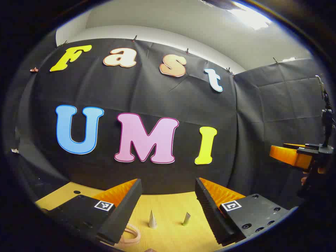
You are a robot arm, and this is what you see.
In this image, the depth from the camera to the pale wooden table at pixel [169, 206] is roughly 21.2in.
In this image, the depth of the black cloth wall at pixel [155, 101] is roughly 25.3in.
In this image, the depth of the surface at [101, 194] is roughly 3.2in.
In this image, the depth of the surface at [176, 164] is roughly 26.2in.
